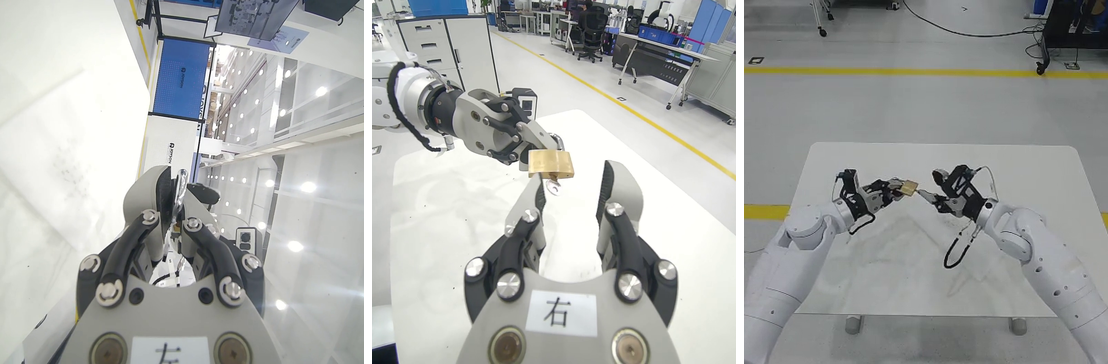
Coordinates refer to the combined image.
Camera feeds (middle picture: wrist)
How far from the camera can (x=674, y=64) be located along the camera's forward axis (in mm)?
2055

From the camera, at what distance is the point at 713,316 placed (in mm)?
218

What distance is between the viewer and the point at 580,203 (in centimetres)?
35.8

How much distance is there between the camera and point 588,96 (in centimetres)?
239.7

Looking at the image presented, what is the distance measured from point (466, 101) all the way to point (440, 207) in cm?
27.9

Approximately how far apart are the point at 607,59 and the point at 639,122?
3271 mm

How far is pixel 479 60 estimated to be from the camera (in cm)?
167.0

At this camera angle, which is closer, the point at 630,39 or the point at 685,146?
the point at 685,146

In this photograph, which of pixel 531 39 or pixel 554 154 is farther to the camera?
pixel 531 39

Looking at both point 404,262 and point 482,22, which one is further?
point 482,22

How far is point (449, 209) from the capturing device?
1.166ft

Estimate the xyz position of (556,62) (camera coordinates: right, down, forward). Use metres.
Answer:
(0.065, -2.757, 3.560)

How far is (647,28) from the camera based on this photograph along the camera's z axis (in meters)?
2.08

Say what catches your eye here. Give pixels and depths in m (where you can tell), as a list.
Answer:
- white table (652, 193): 0.371 m
- brass padlock (551, 163): 0.174 m
- small silver key (553, 184)

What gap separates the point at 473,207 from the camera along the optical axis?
358mm

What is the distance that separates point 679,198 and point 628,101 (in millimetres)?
2451

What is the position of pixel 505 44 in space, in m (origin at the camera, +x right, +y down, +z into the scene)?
(-1.390, -3.942, 4.420)

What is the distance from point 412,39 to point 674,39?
311.6 cm
